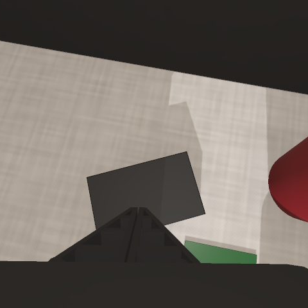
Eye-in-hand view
the box at (148, 189) camera depth:
15 cm
